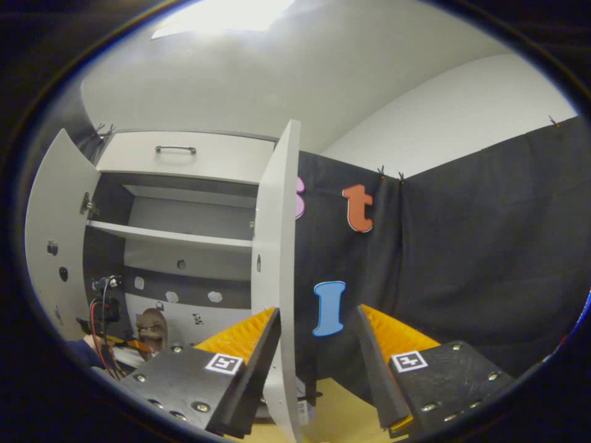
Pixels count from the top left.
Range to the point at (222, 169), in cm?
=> 41.0
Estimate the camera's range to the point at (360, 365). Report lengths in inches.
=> 26.2
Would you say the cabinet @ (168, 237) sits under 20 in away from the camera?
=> yep
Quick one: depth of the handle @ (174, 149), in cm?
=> 38.5
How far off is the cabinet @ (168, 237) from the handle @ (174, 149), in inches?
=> 9.2
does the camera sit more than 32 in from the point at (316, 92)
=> yep
